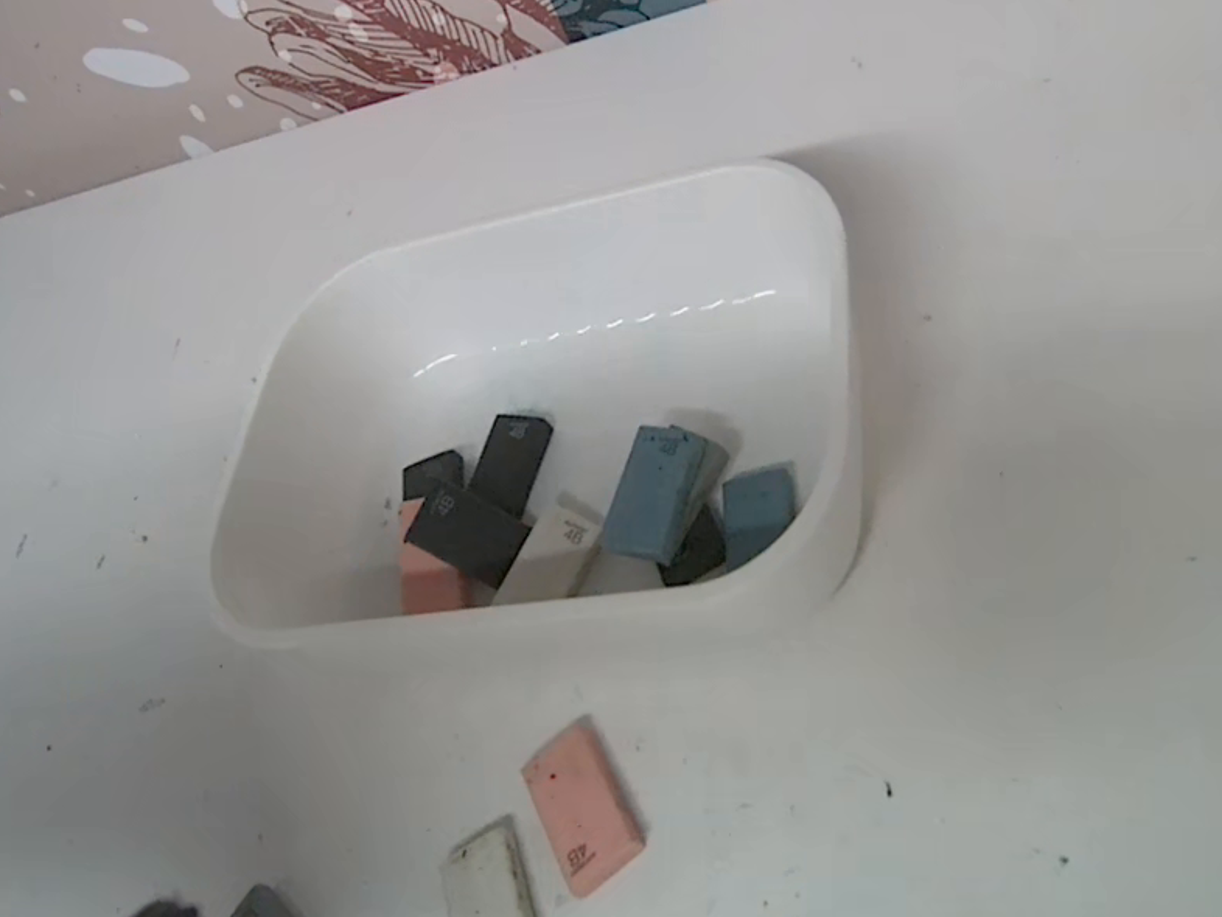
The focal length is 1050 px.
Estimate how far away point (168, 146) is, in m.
0.714
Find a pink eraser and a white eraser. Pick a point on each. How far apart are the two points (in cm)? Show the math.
Pink eraser: pixel (588, 822), depth ≈ 33.7 cm
White eraser: pixel (484, 882), depth ≈ 33.9 cm
Difference across the image ≈ 3.9 cm
Depth difference = 33.9 - 33.7 = 0.2 cm
Straight-line distance = √(difference across the image² + depth difference²) = √(3.9² + 0.2²) = 3.9 cm
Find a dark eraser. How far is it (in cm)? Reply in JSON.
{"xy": [515, 448], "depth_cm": 42.7}
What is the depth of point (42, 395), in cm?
59.4
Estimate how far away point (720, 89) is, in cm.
51.8
